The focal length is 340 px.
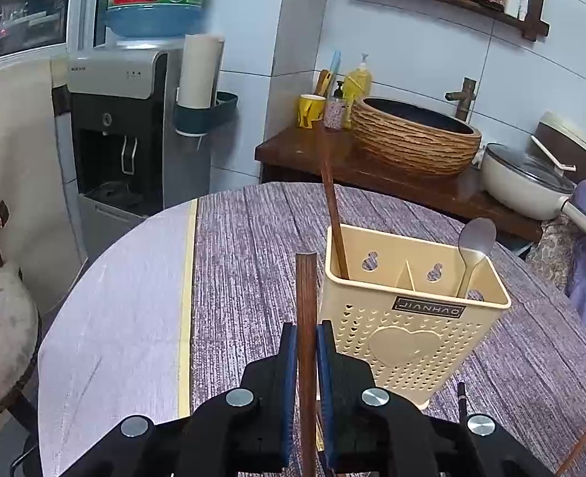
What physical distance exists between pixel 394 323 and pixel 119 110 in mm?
751

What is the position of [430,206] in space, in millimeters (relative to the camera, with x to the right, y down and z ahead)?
(339, -81, 796)

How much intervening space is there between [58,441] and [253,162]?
0.869 metres

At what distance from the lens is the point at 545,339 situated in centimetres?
38.6

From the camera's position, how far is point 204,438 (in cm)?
6.3

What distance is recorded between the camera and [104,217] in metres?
0.859

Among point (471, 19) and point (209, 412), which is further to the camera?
point (471, 19)

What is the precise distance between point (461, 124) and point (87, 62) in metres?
1.063

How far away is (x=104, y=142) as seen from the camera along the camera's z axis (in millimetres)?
794

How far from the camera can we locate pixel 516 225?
0.735m

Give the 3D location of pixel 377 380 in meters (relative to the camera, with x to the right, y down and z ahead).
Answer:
(0.073, 0.124, 0.273)

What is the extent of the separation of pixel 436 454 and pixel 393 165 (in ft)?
2.789

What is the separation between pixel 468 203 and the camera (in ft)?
2.489

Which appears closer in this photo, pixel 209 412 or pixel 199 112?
pixel 209 412

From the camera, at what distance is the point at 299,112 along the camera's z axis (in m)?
1.081

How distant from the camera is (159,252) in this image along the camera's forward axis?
44.8cm

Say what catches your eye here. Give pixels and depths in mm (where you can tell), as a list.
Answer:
- counter [250, 261]: 464 mm
- cream perforated plastic utensil caddy [410, 323]: 227 mm
- slim brown wooden chopstick [304, 306]

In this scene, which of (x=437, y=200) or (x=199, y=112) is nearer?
(x=199, y=112)
